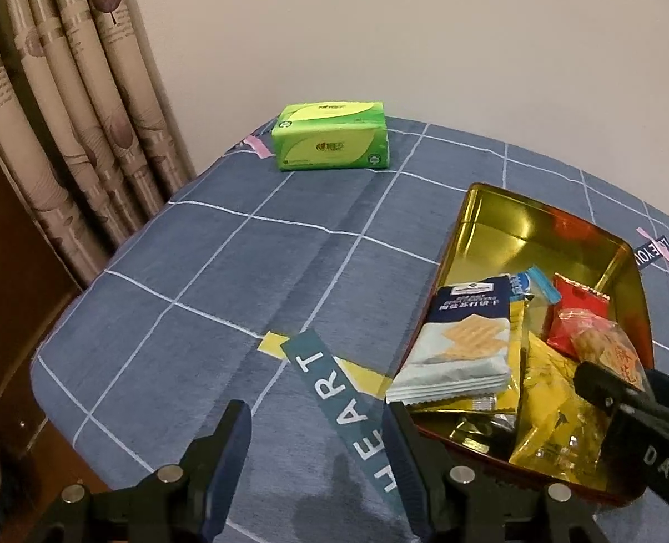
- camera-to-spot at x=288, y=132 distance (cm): 36.7
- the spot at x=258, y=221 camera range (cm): 34.1
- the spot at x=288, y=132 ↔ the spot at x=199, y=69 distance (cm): 42.4
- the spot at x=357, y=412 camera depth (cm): 20.1
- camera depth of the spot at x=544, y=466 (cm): 13.2
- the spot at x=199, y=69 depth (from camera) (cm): 59.4
